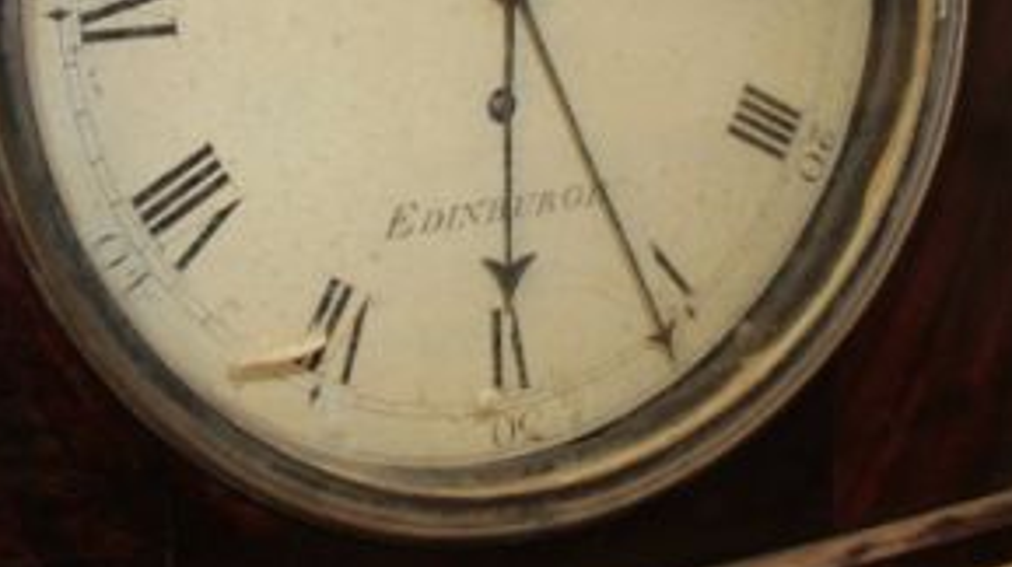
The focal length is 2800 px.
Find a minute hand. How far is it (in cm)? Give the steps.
Pixel: (597, 176)
Endpoints: (523, 1), (667, 351)
Apparent size = √((667 − 523)² + (351 − 1)²) = 378 px
Physical size ≈ 11.8 cm
Depth = focal length × physical size / apparent size = 2800 × 11.8 / 378 = 87.4 cm
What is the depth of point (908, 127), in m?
0.899
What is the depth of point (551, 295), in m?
0.857
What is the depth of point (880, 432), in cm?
90.5
